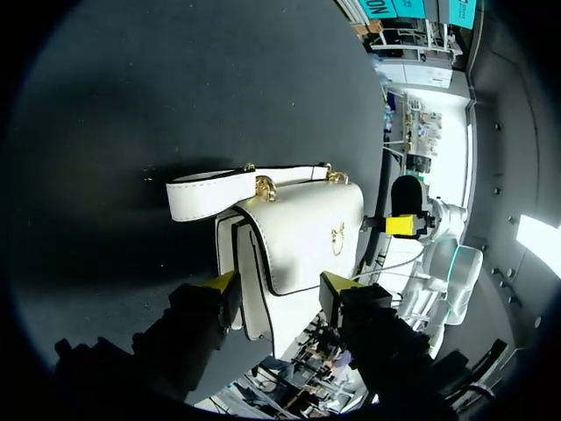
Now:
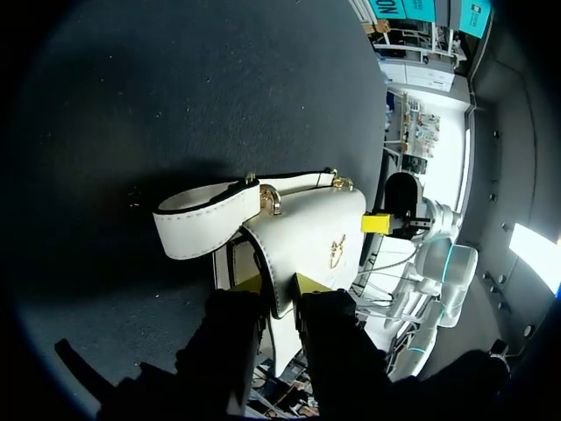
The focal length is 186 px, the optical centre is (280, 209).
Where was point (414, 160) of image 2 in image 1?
[418, 159]
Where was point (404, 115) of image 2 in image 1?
[406, 114]
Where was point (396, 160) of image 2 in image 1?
[400, 160]
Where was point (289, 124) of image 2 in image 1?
[283, 122]
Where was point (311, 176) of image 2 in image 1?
[305, 169]
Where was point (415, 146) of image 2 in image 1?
[418, 145]
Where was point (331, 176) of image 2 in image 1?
[325, 170]
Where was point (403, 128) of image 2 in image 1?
[406, 128]
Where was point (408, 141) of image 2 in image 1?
[412, 141]
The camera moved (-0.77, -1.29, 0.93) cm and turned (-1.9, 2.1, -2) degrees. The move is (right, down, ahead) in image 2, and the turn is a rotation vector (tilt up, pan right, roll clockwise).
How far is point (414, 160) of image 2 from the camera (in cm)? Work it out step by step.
In image 1: (418, 159)
Lens distortion: too large to triangulate
Depth ≈ 360.4 cm
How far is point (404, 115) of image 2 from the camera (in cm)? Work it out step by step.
In image 1: (406, 114)
Lens distortion: too large to triangulate
Depth ≈ 341.4 cm
